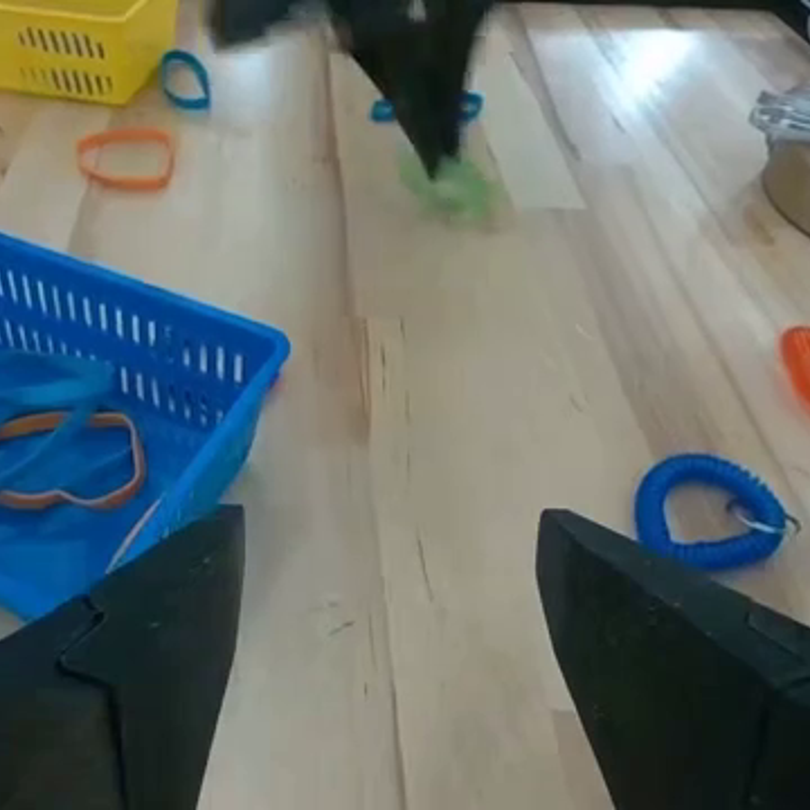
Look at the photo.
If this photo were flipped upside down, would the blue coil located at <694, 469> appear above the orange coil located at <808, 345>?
yes
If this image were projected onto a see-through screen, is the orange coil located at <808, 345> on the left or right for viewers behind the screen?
left
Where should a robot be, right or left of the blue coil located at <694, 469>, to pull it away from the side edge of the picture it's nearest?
left
